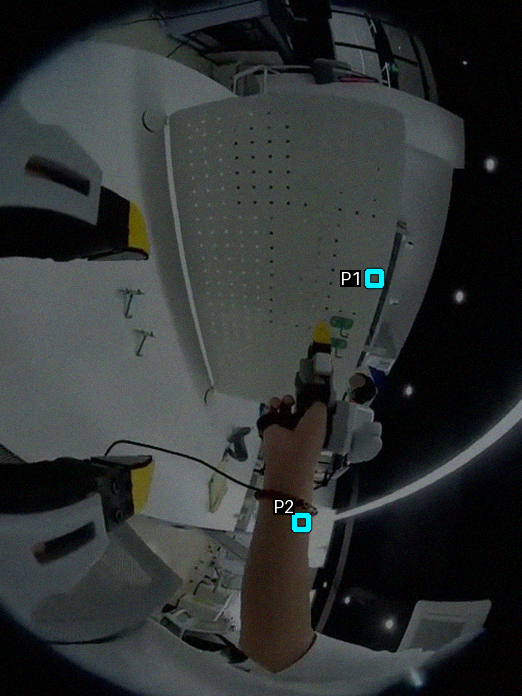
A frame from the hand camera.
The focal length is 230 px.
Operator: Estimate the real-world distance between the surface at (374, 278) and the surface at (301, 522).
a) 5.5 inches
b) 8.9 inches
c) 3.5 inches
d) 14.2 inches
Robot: d
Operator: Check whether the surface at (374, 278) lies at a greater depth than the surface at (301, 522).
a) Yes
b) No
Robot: a
